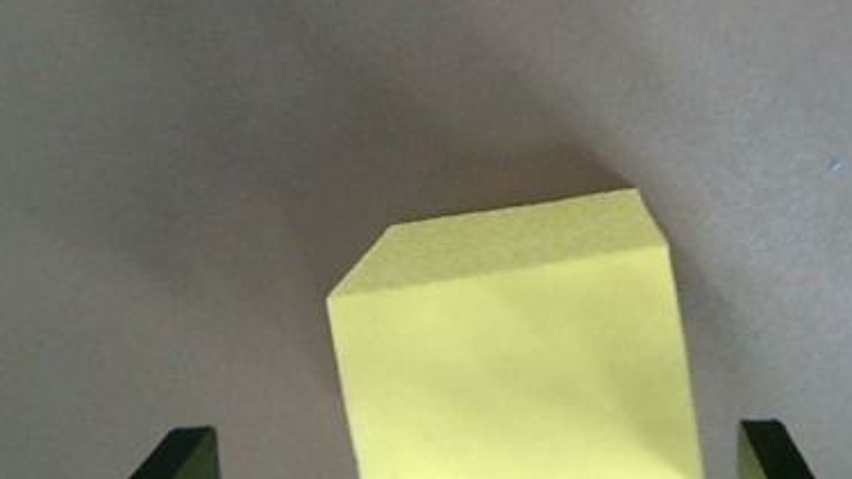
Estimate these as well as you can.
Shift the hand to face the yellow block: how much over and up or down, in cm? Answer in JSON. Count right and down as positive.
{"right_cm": 0.6, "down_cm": -2.2}
